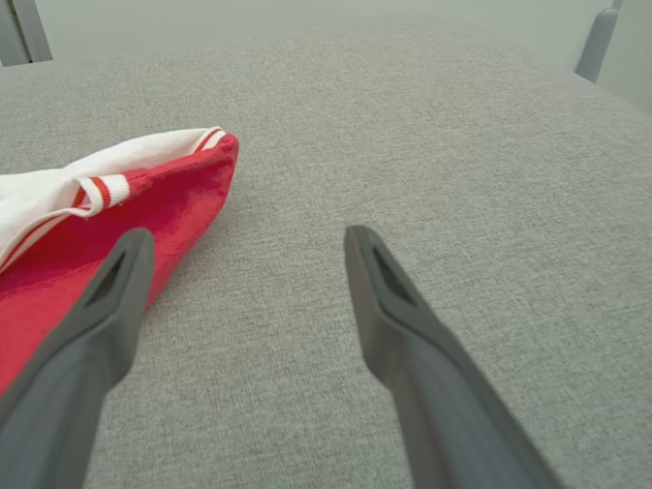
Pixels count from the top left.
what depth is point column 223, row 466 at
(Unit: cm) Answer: 16.6 centimetres.
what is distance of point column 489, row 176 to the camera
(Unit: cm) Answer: Estimated at 28.6 centimetres.
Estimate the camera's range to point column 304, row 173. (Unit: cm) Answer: Point column 304, row 173 sits about 27.1 centimetres away.
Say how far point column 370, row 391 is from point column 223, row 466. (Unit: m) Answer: Close to 0.060 metres.
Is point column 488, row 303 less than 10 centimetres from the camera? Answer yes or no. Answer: no
